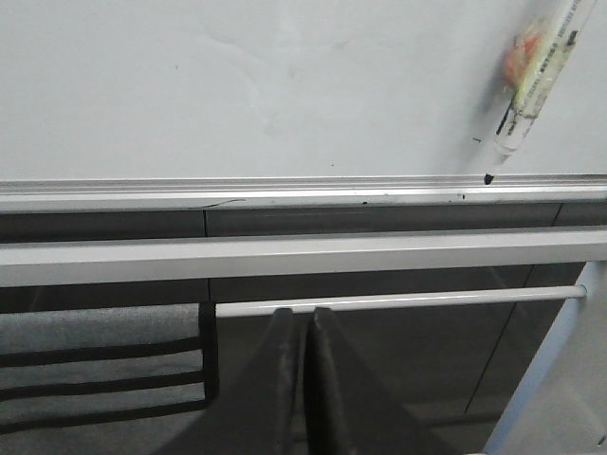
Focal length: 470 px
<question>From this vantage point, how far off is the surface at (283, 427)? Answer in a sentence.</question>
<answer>The surface at (283, 427) appears at a camera distance of 66 millimetres.</answer>
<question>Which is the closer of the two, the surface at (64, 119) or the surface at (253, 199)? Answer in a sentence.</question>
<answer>Out of the surface at (64, 119) and the surface at (253, 199), closest to the camera is the surface at (64, 119).</answer>
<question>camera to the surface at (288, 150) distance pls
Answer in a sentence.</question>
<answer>The surface at (288, 150) appears at a camera distance of 262 millimetres.</answer>
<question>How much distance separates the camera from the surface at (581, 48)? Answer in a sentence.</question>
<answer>In this image, the depth of the surface at (581, 48) is roughly 256 millimetres.</answer>
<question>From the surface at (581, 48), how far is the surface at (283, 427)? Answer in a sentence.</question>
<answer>The estimated distance from the surface at (283, 427) to the surface at (581, 48) is 271 millimetres.</answer>
